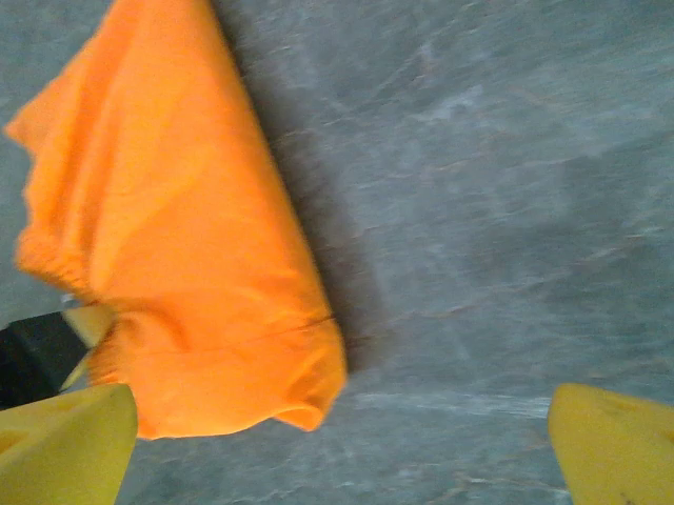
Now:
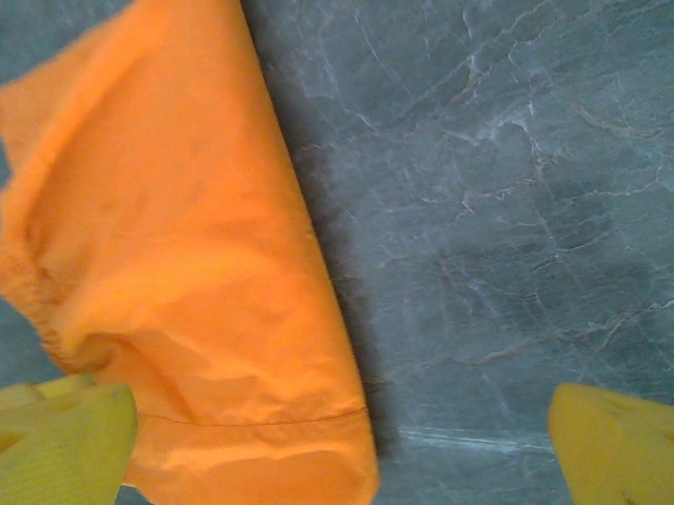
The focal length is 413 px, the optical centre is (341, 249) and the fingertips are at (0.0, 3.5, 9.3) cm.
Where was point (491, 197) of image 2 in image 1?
[446, 170]
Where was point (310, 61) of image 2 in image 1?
[290, 56]
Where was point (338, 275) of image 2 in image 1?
[321, 245]
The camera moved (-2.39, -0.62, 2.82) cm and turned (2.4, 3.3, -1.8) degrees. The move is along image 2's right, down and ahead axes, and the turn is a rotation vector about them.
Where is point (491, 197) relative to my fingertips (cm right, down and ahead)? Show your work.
Same point in image 1: (446, 170)
Lens distortion: small
Without the rotation = (446, 170) rotated by (-2.4, -3.3, 1.8) degrees = (422, 192)
Parallax in x = 422 - 491 = -69 px
Pixels from centre = 422 - 341 = 81 px
Depth = (focal length × move right - pixels from centre × move ahead) / parallax = (413 × (-2.39) - 81 × 2.82) / (-69) = (-987.07 - 228.42) / (-69) = -1215.49 / (-69) = 17.6 cm
Right of the camera = (x - centre x) × depth / focal length = (491 - 341) × 17.6 / 413 = 6.4 cm
Down from the camera = (y - centre y) × depth / focal length = (197 - 249) × 17.6 / 413 = -2.2 cm
From the fingertips = (right, down, depth) - fingertips = (6.4, -2.2, 17.6) - (0.0, 3.5, 9.3) = (6.4, -5.7, 8.3) cm
Between the fingers? no
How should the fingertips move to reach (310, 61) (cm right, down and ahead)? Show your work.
Same point in image 1: (290, 56)
Lens distortion: small
Without the rotation = (290, 56) rotated by (-2.4, -3.3, 1.8) degrees = (273, 73)
Parallax in x = 273 - 310 = -37 px
Pixels from centre = 273 - 341 = -68 px
Depth = (focal length × move right - pixels from centre × move ahead) / parallax = (413 × (-2.39) - (-68) × 2.82) / (-37) = (-987.07 - (-191.76)) / (-37) = -795.31 / (-37) = 21.5 cm
Right of the camera = (x - centre x) × depth / focal length = (310 - 341) × 21.5 / 413 = -1.6 cm
Down from the camera = (y - centre y) × depth / focal length = (61 - 249) × 21.5 / 413 = -9.8 cm
From the fingertips = (right, down, depth) - fingertips = (-1.6, -9.8, 21.5) - (0.0, 3.5, 9.3) = (-1.6, -13.3, 12.2) cm
Between the fingers? no
